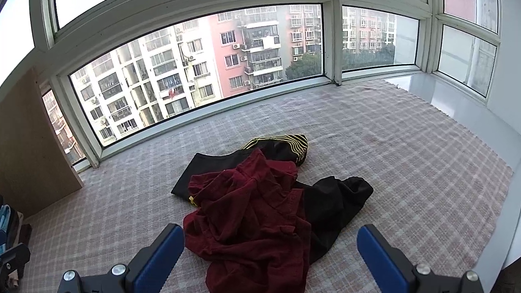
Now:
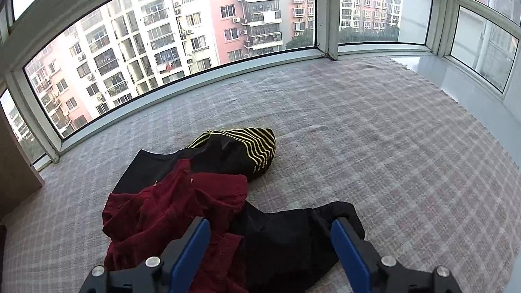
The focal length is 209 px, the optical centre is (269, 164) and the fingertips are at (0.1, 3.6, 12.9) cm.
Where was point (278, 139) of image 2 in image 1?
[307, 143]
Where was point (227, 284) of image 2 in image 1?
[296, 219]
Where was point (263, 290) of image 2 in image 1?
[315, 227]
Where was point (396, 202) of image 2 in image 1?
[392, 178]
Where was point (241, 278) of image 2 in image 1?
[303, 217]
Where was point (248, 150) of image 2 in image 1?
[292, 148]
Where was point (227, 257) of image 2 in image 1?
[295, 202]
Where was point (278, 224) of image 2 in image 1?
[319, 184]
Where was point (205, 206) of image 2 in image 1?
[276, 175]
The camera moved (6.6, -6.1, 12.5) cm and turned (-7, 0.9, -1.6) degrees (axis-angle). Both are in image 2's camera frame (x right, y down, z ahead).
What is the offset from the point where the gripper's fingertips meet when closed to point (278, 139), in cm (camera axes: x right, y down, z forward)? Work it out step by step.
Same point in image 1: (307, 143)
Lens distortion: small
Corrected for the turn = (307, 143) rotated by (7, -0.9, 1.6) degrees = (305, 118)
Shift in x = 305 - 278 = 27 px
Pixels from centre = 305 - 269 = 36 px
Depth = (focal length * move right - pixels from centre * move ahead) / shift = (209 * 6.6 - 36 * 12.5) / 27 = (1379.4 - 450) / 27 = 929.4 / 27 = 34.4 cm
Right of the camera = (x - centre x) * depth / focal length = (278 - 269) * 34.4 / 209 = 1.5 cm
Down from the camera = (y - centre y) * depth / focal length = (139 - 164) * 34.4 / 209 = -4.1 cm
Offset = (right, down, depth) - fingertips = (1.5, -4.1, 34.4) - (0.1, 3.6, 12.9) = (1.4, -7.7, 21.5) cm
If I closed now, would that point be between the fingertips? no
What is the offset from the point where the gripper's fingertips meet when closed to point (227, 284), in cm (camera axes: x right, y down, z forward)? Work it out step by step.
Same point in image 1: (296, 219)
Lens distortion: too large to triangulate
Depth ≈ 15.2 cm
Right of the camera ≈ -3.6 cm
Down from the camera ≈ 10.1 cm
Offset = (right, down, depth) - fingertips = (-3.6, 10.1, 15.2) - (0.1, 3.6, 12.9) = (-3.7, 6.5, 2.3) cm
If I closed now, would that point be between the fingertips? no
